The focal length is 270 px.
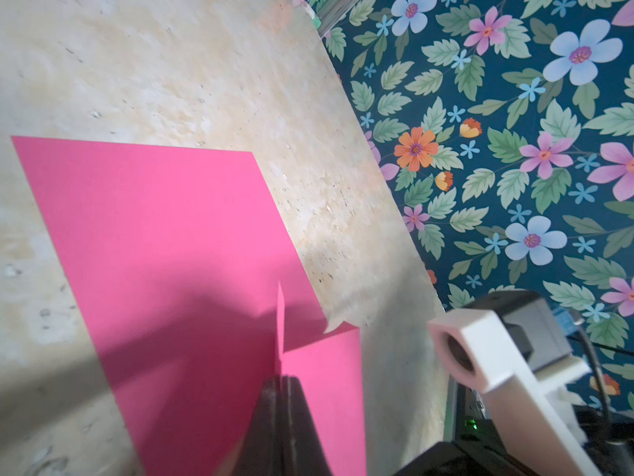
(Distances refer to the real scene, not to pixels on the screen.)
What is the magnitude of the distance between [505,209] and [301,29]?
52.8cm

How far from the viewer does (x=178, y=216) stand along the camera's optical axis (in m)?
0.134

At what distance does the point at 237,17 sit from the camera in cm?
28.9

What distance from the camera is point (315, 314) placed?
0.204 meters

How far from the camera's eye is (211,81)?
0.668ft

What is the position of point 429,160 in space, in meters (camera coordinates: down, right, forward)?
(-0.165, 0.251, 0.642)

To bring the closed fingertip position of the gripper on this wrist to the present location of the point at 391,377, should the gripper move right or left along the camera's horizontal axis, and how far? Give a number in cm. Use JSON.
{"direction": "right", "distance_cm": 8.3}

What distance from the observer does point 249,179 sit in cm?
19.8

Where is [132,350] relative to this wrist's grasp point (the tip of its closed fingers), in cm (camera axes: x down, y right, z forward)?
(-0.9, -6.1, 0.2)

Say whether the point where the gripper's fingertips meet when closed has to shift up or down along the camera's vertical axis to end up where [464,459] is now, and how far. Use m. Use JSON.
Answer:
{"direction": "down", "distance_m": 0.065}

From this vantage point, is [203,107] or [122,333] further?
[203,107]

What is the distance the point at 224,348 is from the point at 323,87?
446mm

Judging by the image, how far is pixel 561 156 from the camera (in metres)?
0.551

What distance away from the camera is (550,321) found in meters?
0.130

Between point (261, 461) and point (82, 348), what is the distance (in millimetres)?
75

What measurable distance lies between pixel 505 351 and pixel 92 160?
0.646ft

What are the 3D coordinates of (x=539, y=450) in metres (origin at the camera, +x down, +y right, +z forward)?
(0.088, 0.097, 0.130)

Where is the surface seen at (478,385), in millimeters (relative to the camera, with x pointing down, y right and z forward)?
(61, 70, 127)

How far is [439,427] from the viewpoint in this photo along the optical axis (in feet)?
1.066

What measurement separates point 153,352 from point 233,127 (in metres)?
0.164

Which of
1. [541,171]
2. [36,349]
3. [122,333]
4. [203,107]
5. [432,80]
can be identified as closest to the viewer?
[36,349]

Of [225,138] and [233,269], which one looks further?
[225,138]

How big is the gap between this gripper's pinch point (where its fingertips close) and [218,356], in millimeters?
49

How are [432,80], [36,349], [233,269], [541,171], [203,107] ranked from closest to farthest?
[36,349], [233,269], [203,107], [541,171], [432,80]

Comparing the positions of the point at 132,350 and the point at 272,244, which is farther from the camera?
the point at 272,244

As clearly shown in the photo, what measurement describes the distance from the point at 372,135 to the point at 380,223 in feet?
1.078

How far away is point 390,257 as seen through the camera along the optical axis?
41.4 cm
